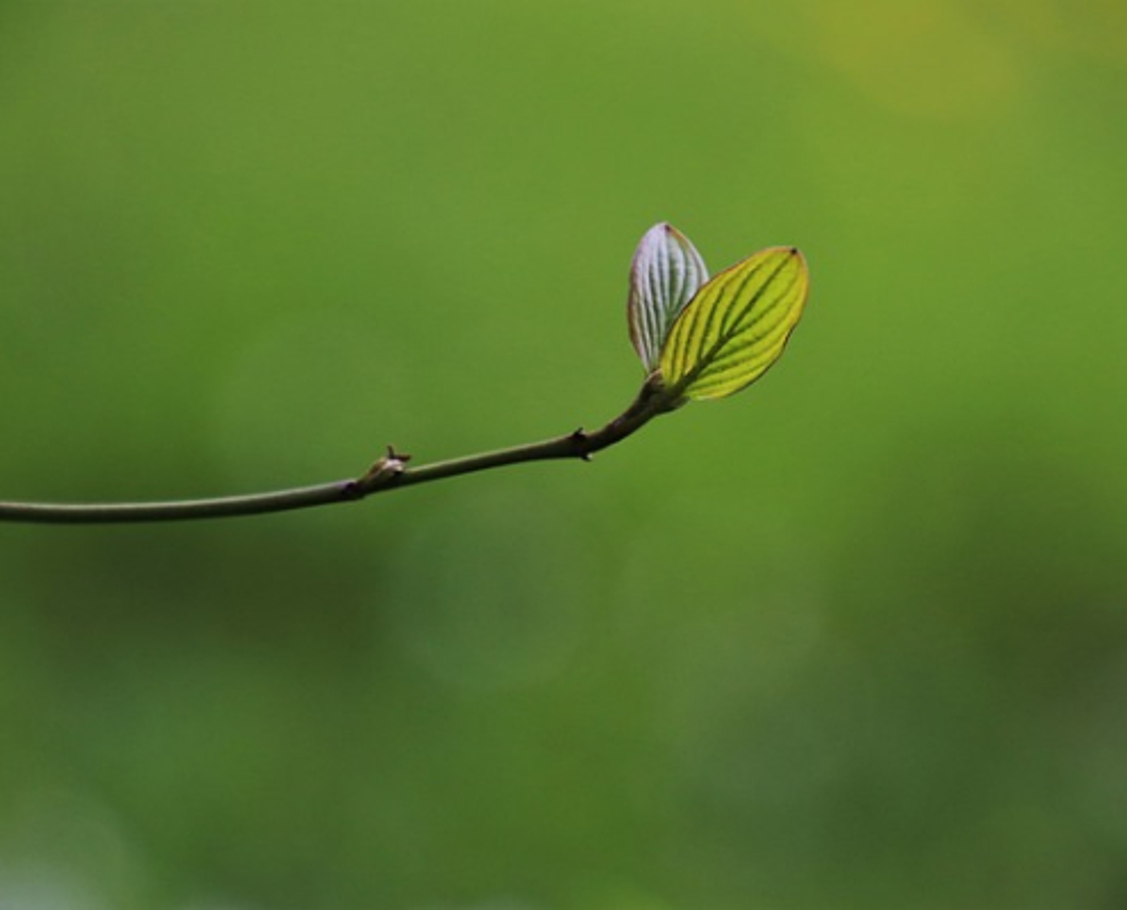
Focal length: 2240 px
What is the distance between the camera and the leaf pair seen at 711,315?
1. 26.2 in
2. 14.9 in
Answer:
2
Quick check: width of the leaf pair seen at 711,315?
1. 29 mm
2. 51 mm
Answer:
1
